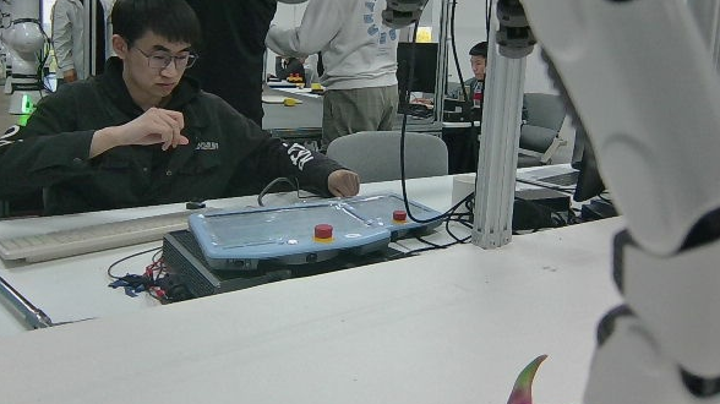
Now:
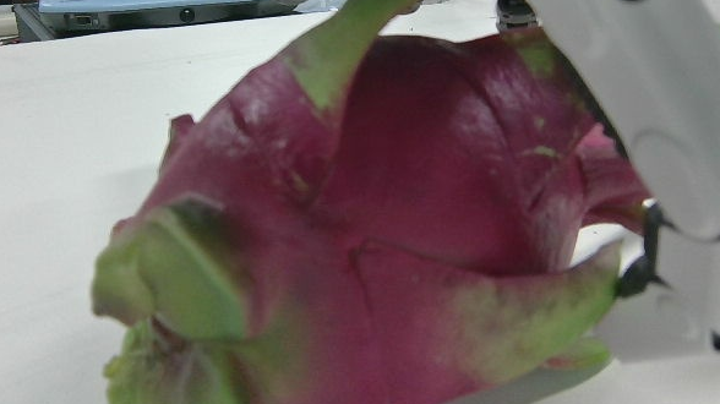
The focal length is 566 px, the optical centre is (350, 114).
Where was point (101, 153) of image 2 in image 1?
out of view
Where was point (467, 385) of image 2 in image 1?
out of view
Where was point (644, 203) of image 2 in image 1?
out of view
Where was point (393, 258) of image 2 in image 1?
out of view
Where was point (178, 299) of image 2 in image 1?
out of view
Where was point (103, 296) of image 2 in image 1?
out of view
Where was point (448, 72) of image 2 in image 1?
out of view
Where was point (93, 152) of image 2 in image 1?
out of view
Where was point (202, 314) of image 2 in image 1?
out of view
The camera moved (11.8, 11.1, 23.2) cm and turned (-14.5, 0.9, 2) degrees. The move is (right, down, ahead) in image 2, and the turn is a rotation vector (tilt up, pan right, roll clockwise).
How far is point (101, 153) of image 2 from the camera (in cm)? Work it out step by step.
Match in image 1: out of view, so can't triangulate
Depth ≈ 30.5 cm
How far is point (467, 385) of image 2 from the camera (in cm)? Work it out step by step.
Match in image 1: out of view, so can't triangulate
Depth ≈ 11.6 cm
